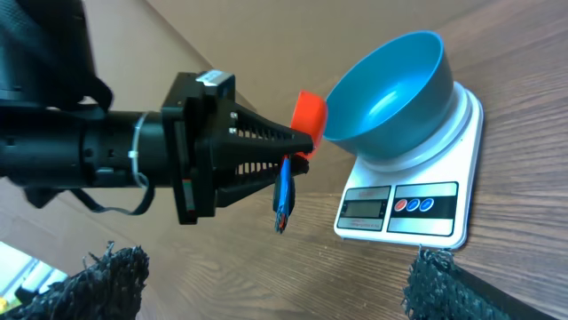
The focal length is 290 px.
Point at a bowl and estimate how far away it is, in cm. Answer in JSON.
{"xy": [389, 97], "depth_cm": 40.4}
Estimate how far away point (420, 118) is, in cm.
28.1
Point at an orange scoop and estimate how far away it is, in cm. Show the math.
Position in the image: (311, 111)
Opposite edges: (292, 121), (324, 129)
Size in the image = √((324 − 292)² + (129 − 121)²) = 33 px
Physical size ≈ 2.8 cm
Distance = focal length × physical size ÷ size in the image = 290 × 2.8 ÷ 33 = 24.6 cm
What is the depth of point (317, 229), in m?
0.41
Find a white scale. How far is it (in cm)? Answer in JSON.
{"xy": [406, 192], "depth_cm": 30.9}
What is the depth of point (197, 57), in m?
0.98
